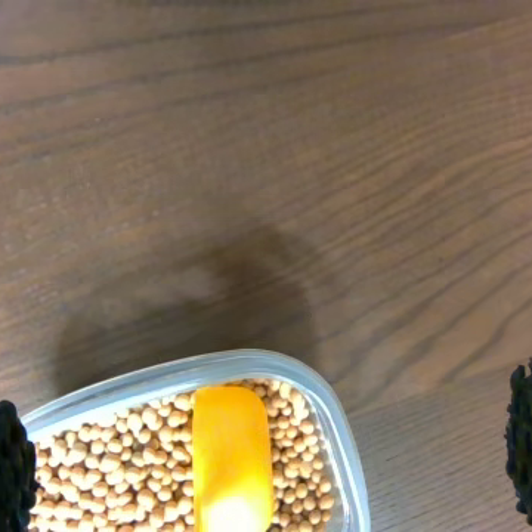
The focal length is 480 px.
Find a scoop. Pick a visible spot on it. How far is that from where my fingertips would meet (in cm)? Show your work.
Where the fingertips would meet: at (250, 439), depth: about 9.5 cm
Scoop: at (234, 494), depth: about 17.8 cm
Forward = object depth - fingertip depth = 17.8 - 9.5 = 8.3 cm
Right of the fingertips: about -0.6 cm
Down from the fingertips: about 5.1 cm
Total distance = sqrt(forward^2 + right^2 + down^2) = sqrt(8.3^2 + (-0.6)^2 + 5.1^2) = 9.8 cm
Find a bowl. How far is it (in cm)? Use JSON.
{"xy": [175, 377], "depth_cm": 20.1}
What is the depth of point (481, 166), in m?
0.279
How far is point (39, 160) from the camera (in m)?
0.258
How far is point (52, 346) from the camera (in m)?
0.263
